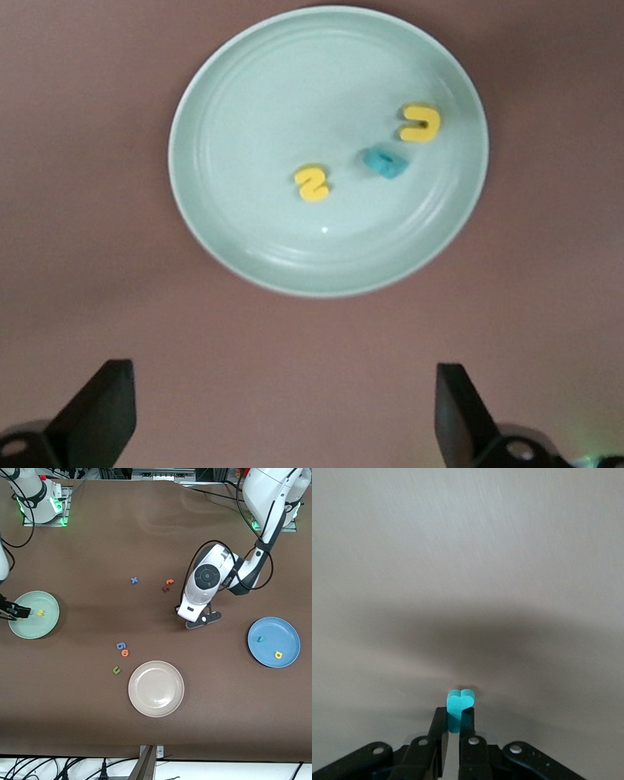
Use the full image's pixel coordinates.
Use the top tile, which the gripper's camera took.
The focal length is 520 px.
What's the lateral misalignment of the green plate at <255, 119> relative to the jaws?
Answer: Left 3.0 cm.
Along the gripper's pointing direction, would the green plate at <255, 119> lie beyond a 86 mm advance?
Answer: Yes.
